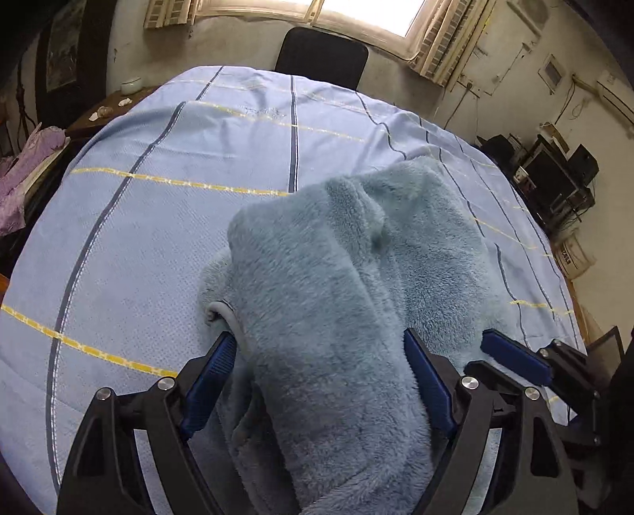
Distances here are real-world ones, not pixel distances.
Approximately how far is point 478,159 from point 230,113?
652 millimetres

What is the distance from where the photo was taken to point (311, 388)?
0.242ft

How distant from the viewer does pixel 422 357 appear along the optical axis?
88 mm

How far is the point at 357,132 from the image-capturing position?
1.102 ft

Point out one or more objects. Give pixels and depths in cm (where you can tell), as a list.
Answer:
- fluffy grey-blue fleece garment (337,285)
- striped bedsheet (159,198): 16.6 cm
- shared black chair (322,56)

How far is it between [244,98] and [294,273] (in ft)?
1.18

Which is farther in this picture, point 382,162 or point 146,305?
point 382,162

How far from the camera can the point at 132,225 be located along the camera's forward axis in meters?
0.15

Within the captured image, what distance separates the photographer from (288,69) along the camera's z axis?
34.12 inches

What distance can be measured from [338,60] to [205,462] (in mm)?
1362

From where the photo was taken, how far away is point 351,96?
43.4 centimetres

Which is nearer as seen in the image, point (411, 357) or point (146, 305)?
point (411, 357)

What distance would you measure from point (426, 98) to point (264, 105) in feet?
4.07

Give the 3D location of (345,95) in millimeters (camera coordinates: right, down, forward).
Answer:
(59, -374, 425)

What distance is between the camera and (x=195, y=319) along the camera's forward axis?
0.13m

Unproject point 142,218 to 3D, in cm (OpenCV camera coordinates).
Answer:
(-13.8, -4.0, 15.2)

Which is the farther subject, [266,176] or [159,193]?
[266,176]

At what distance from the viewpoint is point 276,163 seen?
23.4 cm
